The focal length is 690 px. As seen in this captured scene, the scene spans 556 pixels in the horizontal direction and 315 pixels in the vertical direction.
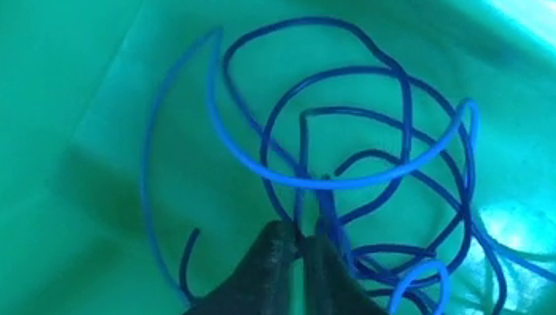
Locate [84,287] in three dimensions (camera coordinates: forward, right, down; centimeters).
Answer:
(16.5, -4.6, 3.1)

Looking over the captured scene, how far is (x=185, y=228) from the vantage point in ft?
0.634

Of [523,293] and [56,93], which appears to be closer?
[56,93]

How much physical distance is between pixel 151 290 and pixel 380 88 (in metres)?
0.079

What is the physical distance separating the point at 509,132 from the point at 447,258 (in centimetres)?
3.7

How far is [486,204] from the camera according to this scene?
0.179 meters

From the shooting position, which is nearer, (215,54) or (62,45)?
(62,45)

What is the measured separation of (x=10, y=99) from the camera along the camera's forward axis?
0.464 feet

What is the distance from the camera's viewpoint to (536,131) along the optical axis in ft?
0.568

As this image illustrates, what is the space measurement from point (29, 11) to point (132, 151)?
2.68 inches

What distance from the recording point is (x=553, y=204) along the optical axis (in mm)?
177

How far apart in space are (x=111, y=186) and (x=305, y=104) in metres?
0.059

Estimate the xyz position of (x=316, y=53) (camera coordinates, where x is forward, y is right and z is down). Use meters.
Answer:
(0.177, 0.010, -0.027)

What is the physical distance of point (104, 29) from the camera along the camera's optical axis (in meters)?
0.167

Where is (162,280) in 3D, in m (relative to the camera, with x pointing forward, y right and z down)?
(0.186, -0.031, 0.033)

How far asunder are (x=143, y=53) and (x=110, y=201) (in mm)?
42

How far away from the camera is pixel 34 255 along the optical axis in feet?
0.535

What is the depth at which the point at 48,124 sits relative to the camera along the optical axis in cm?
17.0

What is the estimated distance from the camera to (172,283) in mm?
186

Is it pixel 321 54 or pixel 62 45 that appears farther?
pixel 321 54

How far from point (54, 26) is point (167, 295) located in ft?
0.251
